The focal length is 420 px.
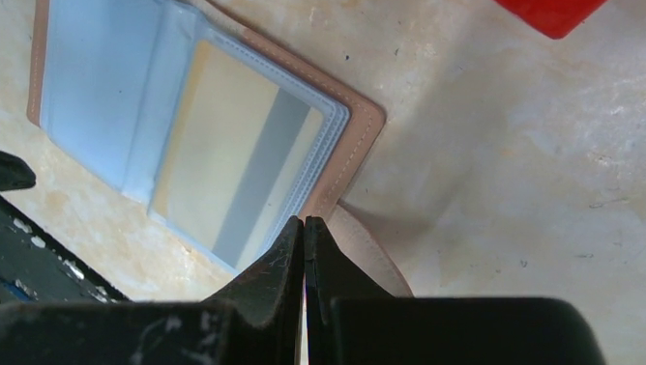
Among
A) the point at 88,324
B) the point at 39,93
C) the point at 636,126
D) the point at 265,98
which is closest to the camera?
the point at 88,324

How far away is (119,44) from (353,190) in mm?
116

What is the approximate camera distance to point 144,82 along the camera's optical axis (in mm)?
174

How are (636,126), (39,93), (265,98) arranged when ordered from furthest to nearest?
(39,93) > (265,98) > (636,126)

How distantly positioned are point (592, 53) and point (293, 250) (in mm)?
96

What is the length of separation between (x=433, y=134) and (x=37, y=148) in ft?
0.705

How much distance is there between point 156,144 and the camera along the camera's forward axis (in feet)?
0.606

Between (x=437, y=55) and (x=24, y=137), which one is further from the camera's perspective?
(x=24, y=137)

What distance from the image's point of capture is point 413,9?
12.4 centimetres

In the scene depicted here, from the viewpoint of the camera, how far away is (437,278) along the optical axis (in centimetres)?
15.6

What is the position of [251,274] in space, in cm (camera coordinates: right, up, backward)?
(-1.6, -2.0, -9.3)

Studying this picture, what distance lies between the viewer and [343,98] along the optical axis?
0.143m

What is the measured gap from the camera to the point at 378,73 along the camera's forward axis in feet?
0.447

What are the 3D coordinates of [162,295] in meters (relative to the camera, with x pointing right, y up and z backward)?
(-0.088, -0.062, -0.230)

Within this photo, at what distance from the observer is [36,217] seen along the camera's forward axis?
25.4 cm

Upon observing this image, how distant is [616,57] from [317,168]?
98 mm

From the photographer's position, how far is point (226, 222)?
184 millimetres

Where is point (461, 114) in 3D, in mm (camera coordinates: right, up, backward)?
(43, 21, -130)

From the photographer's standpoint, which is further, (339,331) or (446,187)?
(446,187)

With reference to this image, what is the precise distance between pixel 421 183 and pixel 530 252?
0.042 m

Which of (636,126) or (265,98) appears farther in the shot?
(265,98)

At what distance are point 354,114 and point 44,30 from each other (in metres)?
0.155

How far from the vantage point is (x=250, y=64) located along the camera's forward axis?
0.153m
